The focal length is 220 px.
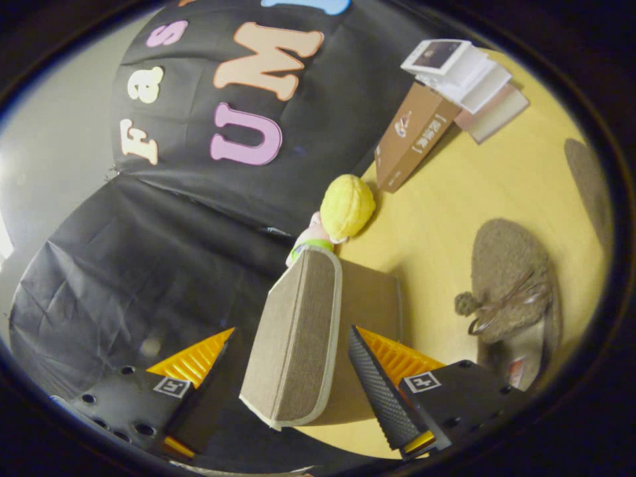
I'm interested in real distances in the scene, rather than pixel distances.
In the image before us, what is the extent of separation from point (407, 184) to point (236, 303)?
73.6cm

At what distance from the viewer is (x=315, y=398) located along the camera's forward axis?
15.1 cm

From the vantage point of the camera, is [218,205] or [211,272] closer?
[211,272]

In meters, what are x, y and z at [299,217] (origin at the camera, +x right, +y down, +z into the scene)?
(-0.094, -0.122, 1.097)

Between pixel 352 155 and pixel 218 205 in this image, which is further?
pixel 218 205

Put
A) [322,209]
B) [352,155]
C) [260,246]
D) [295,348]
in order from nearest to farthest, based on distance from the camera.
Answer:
[295,348] < [322,209] < [352,155] < [260,246]

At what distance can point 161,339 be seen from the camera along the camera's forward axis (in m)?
0.540

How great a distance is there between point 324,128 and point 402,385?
83.1 centimetres

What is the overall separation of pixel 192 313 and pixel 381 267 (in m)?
0.687

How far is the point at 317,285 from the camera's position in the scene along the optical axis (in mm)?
246

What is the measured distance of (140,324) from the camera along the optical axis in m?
0.530

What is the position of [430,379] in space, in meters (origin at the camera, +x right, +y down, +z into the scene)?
(0.050, 0.067, 0.064)

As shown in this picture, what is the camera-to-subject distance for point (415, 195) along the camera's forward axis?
0.382m

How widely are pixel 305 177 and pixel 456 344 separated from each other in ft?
2.838

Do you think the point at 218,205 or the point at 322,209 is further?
the point at 218,205

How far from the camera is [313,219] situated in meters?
0.749

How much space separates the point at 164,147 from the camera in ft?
2.598

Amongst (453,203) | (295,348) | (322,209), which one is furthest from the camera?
(322,209)

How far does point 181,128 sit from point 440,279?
42.86 inches

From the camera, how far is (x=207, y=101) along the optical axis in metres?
0.605

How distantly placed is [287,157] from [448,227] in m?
0.725

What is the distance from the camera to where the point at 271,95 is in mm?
599

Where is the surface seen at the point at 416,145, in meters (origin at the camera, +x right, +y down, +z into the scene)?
(0.186, -0.198, 0.340)
